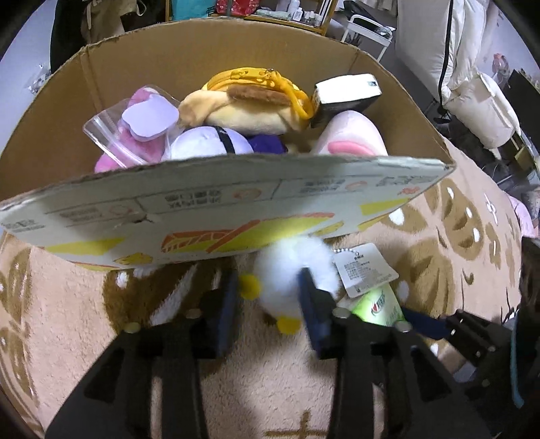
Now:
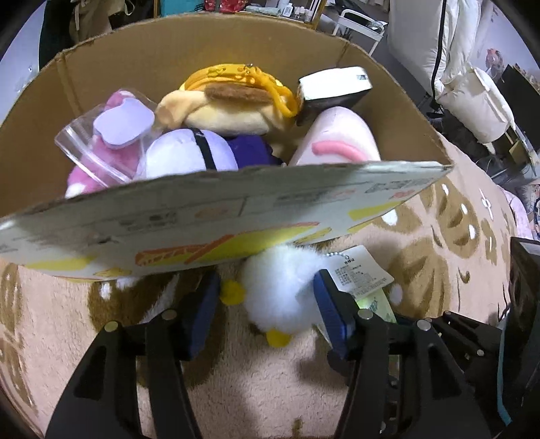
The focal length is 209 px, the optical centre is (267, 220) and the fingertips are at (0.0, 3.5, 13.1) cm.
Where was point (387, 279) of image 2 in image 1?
[392, 275]
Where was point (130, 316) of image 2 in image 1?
[147, 303]
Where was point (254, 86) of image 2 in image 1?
[274, 89]
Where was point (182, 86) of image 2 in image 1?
[205, 87]
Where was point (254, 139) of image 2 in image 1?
[272, 139]
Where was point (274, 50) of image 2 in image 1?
[290, 56]
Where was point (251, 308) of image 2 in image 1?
[266, 298]
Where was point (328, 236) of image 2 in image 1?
[340, 232]
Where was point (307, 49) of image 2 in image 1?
[321, 55]
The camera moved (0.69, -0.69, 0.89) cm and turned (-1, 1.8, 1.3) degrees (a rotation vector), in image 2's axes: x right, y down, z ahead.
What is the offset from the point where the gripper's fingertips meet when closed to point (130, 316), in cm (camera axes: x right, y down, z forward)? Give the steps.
In image 1: (147, 303)
Lens distortion: too large to triangulate
Estimated depth: about 11.2 cm
Right of the camera: about -9.6 cm
Down from the camera: about 6.7 cm
Offset = (right, down, depth) - fingertips = (-9.6, 6.7, 11.2) - (0.0, 3.5, 13.1) = (-9.6, 3.2, -1.9) cm
Between the fingers? no
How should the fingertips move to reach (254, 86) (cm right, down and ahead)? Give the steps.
In image 1: (274, 89)
Lens distortion: too large to triangulate
Estimated depth: about 11.3 cm
Right of the camera: about -0.8 cm
Down from the camera: about -8.5 cm
Offset = (right, down, depth) - fingertips = (-0.8, -8.5, 11.3) - (0.0, 3.5, 13.1) = (-0.8, -12.0, -1.8) cm
Between the fingers? no
